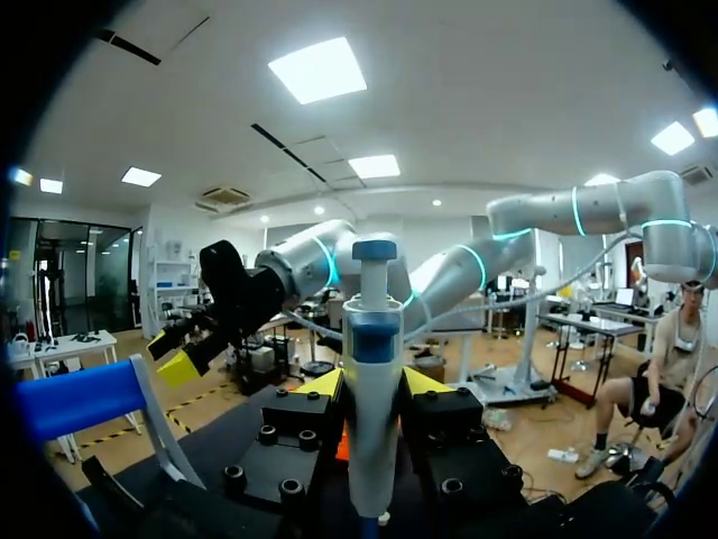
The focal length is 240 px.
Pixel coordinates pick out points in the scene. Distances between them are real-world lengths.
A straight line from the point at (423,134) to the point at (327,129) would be 1.01 m long.
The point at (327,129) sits 2.06 m from the camera.
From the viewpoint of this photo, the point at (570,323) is 1.58 m away.
